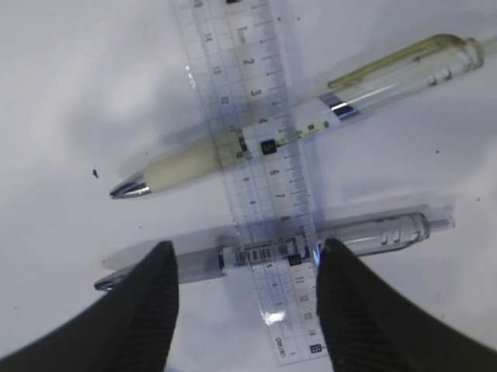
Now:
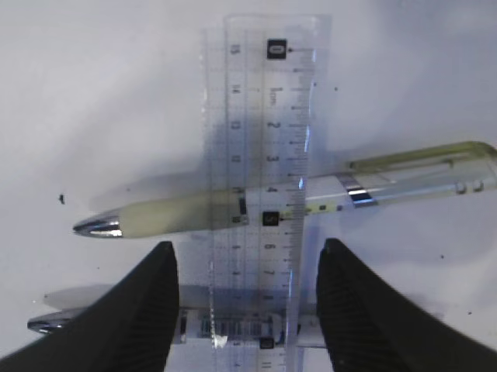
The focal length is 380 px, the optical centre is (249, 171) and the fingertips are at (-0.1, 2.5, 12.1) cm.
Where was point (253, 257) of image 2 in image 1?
[263, 185]
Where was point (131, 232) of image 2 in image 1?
[157, 187]
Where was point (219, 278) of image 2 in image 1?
[239, 210]
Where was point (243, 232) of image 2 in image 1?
[248, 164]
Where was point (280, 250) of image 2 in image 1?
[284, 173]
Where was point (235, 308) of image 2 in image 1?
[259, 233]
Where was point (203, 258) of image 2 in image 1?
[221, 195]
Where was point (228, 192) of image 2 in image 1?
[227, 132]
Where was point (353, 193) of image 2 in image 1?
[335, 108]
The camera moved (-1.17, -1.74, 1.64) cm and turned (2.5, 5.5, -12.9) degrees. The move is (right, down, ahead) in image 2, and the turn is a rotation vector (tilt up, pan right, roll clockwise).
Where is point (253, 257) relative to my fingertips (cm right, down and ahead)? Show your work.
In image 1: (263, 185)
Lens distortion: small
With the camera's turn undone = (263, 185) rotated by (-2.5, -5.5, 12.9) degrees = (221, 200)
Shift in y = 200 - 257 = -57 px
Pixels from centre = 200 - 171 = 29 px
Depth = (focal length * move down - pixels from centre * move ahead) / shift = (380 * (-1.74) - 29 * 1.64) / (-57) = (-661.2 - 47.56) / (-57) = -708.76 / (-57) = 12.4 cm
Right of the camera = (x - centre x) * depth / focal length = (253 - 249) * 12.4 / 380 = 0.1 cm
Down from the camera = (y - centre y) * depth / focal length = (257 - 171) * 12.4 / 380 = 2.8 cm
Offset = (right, down, depth) - fingertips = (0.1, 2.8, 12.4) - (-0.1, 2.5, 12.1) = (0.2, 0.3, 0.3) cm
Between the fingers? yes
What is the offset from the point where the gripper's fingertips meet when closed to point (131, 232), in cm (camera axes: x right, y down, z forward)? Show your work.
In image 1: (157, 187)
Lens distortion: small
With the camera's turn undone = (157, 187) rotated by (-2.5, -5.5, 12.9) degrees = (114, 178)
Shift in y = 178 - 232 = -54 px
Pixels from centre = 178 - 171 = 7 px
Depth = (focal length * move down - pixels from centre * move ahead) / shift = (380 * (-1.74) - 7 * 1.64) / (-54) = (-661.2 - 11.48) / (-54) = -672.68 / (-54) = 12.5 cm
Right of the camera = (x - centre x) * depth / focal length = (131 - 249) * 12.5 / 380 = -3.9 cm
Down from the camera = (y - centre y) * depth / focal length = (232 - 171) * 12.5 / 380 = 2.0 cm
Offset = (right, down, depth) - fingertips = (-3.9, 2.0, 12.5) - (-0.1, 2.5, 12.1) = (-3.8, -0.5, 0.4) cm
Between the fingers? maybe
